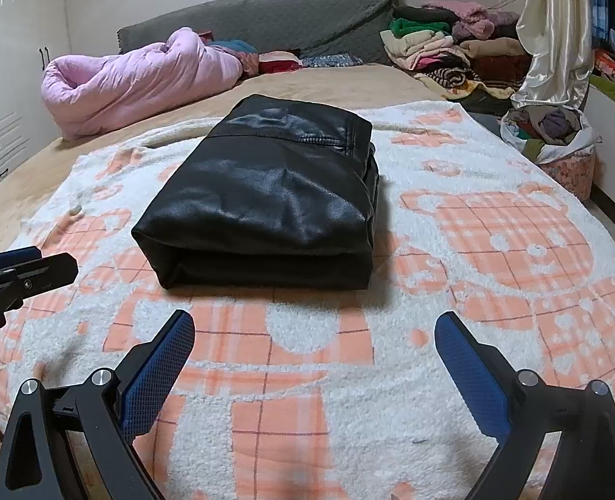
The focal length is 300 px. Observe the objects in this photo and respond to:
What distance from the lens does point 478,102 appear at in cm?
127.1

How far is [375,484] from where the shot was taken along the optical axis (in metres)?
0.136

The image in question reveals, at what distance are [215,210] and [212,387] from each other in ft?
0.443

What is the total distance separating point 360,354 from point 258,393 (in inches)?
3.12

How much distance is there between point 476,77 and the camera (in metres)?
1.239

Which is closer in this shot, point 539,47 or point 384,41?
point 539,47

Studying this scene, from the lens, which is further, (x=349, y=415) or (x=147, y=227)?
(x=147, y=227)

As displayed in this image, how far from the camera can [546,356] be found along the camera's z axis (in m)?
0.173

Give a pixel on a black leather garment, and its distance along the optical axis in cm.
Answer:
[268,199], 22.7 cm

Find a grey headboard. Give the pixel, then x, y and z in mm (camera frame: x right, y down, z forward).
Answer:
(268, 19), at (-277, -1560, 1576)

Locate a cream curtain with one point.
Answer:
(555, 10)

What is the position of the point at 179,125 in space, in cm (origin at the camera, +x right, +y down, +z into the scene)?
(-33.2, -31.4, 66.9)

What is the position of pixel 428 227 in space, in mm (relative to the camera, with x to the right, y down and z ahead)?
(130, -23, 301)

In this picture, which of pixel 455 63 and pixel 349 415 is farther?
pixel 455 63

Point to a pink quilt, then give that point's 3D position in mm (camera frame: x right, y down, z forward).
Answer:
(136,78), at (-649, -627, 846)

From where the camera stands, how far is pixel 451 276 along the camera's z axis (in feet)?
0.815

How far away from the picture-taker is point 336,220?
8.25 inches

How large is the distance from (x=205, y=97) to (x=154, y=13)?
1.553 metres

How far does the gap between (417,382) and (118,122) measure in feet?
4.096

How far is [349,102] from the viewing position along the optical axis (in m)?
0.785

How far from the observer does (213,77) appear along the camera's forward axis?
1.084 meters
